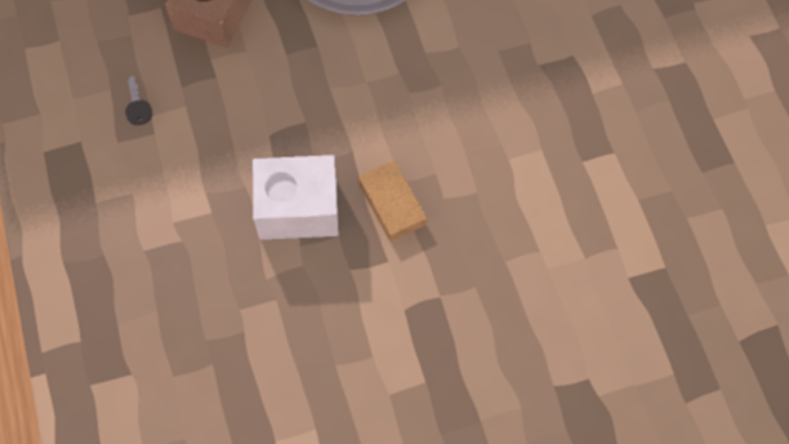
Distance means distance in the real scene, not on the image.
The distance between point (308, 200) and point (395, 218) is 73 mm.
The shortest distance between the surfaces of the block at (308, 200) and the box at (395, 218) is 18 mm.
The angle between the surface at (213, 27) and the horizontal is 89 deg.
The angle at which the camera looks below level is 69 deg.
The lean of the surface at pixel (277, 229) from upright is 0 deg.
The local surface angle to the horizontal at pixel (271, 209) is 0 deg.
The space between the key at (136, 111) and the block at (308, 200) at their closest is 108 mm.
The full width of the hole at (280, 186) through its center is 25 mm.
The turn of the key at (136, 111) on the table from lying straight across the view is 74 deg.
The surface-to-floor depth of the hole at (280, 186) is 5 mm.
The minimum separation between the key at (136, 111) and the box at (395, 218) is 182 mm.
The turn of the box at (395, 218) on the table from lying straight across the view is 63 deg.
